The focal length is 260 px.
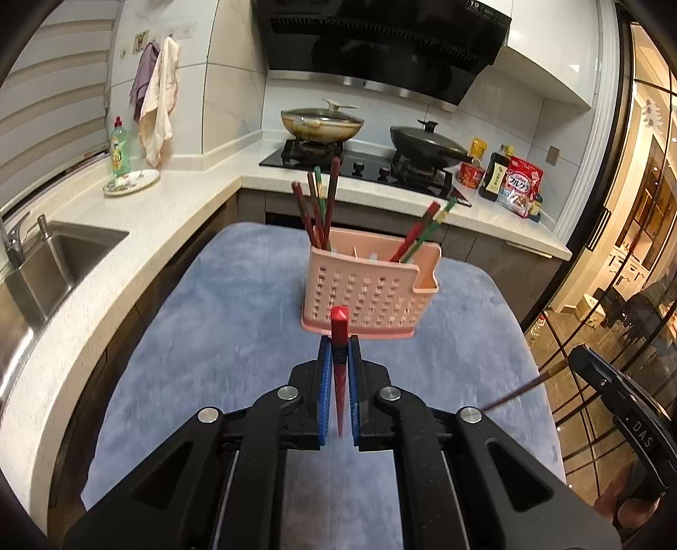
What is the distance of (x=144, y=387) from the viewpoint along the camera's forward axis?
0.246 m

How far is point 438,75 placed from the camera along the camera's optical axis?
804 mm

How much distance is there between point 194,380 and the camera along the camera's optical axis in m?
0.279

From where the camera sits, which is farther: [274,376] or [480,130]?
[480,130]

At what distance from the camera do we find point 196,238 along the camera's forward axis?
0.521 metres

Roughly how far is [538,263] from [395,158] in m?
0.764

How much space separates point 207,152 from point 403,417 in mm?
884

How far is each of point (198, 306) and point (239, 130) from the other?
0.837 meters

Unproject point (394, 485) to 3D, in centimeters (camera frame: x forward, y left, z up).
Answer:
(22.4, -6.4, -24.5)

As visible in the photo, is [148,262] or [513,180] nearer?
[148,262]

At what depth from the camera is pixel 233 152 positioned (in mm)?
867

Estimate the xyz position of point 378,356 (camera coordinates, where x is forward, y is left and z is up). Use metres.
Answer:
(0.372, -0.059, -0.123)

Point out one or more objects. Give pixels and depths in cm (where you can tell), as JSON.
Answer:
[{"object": "dark brown chopstick", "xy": [521, 389]}, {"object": "stove", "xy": [363, 165]}, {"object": "steel sink", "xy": [50, 262]}, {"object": "blue cloth-covered table", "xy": [211, 321], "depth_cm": 36.0}, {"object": "glass door", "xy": [613, 253]}, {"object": "red chopstick", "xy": [339, 338]}]

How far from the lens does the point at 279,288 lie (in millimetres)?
446

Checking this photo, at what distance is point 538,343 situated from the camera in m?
1.199

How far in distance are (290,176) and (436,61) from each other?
31.12 inches

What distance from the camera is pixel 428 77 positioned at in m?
0.830

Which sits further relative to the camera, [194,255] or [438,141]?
[438,141]
